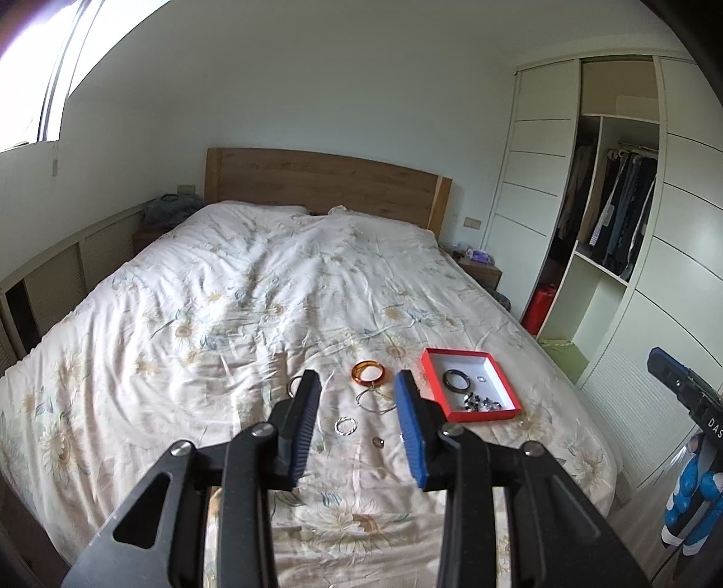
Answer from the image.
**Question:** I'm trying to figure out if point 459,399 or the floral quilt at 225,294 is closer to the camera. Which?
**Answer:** point 459,399

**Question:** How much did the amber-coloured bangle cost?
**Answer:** Can't tell from the photo.

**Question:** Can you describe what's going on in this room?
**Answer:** This is a bedroom with a large bed under a pale floral cover, a wooden headboard and a white wardrobe standing partly open with clothes inside. Bangles and other small pieces of jewellery are spread on the bed beside an open red-edged box that holds more. Dark gripper fingers reach in from the bottom edge, and part of another dark device and a blue-and-white glove show at the right.

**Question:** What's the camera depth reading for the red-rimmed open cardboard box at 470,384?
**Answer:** 0.62 m

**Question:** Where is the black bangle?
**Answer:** It is inside the open red-edged box on the bed.

